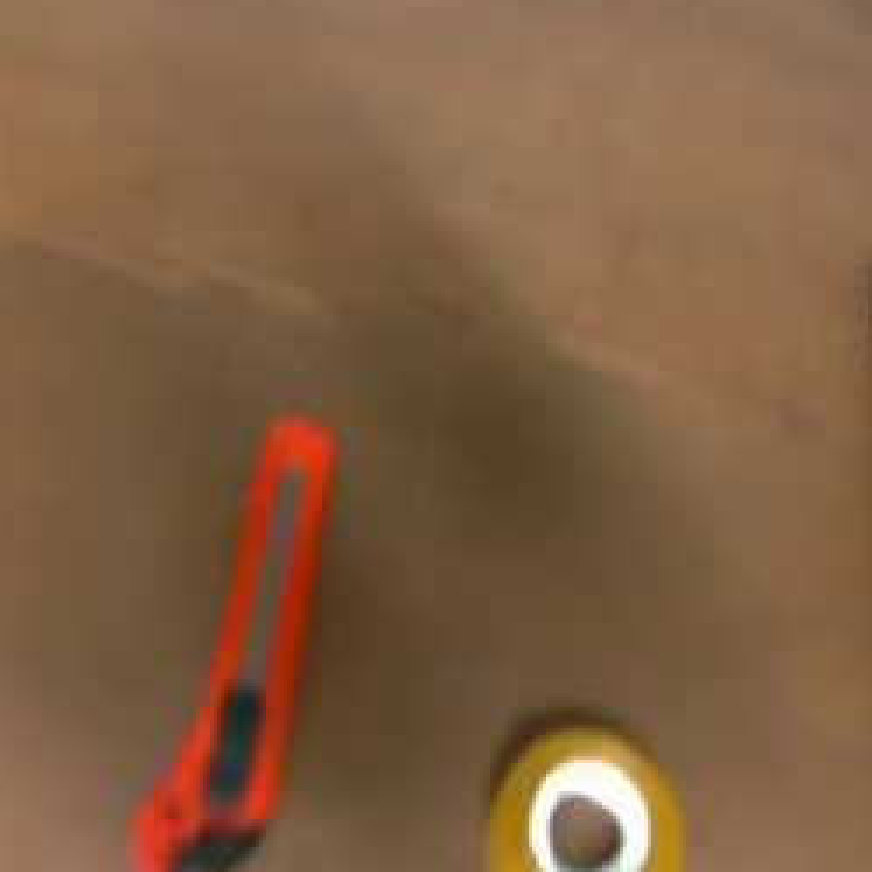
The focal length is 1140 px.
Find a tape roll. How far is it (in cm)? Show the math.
Pixel: (579, 765)
Edge pixels: (492, 815), (677, 815)
Size in pixels = 677 - 492 = 185 px
True size ≈ 5.5 cm
Depth = focal length * true size / size in pixels = 1140 * 5.5 / 185 = 33.9 cm
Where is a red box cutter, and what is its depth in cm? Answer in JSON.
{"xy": [197, 831], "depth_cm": 32.7}
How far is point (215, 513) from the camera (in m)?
0.385
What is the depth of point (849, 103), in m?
0.527
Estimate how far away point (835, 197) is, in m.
0.496
